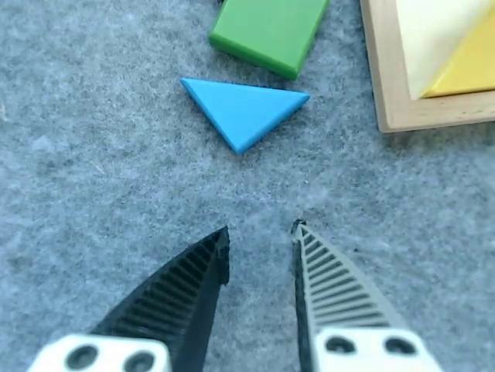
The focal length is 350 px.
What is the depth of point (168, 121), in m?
0.129
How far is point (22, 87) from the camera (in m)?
0.130
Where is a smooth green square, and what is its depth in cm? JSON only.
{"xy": [267, 27], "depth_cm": 12.2}
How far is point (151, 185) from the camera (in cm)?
12.8
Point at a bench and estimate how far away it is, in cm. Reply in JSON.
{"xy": [93, 170], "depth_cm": 12.8}
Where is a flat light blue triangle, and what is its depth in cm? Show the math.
Location: (244, 108)
Edge pixels: (237, 153), (245, 85)
Span in pixels = sqrt((245 - 237)^2 + (153 - 85)^2) = 68 px
True span ≈ 2.4 cm
Distance = focal length * true span / span in pixels = 350 * 2.4 / 68 = 12.4 cm
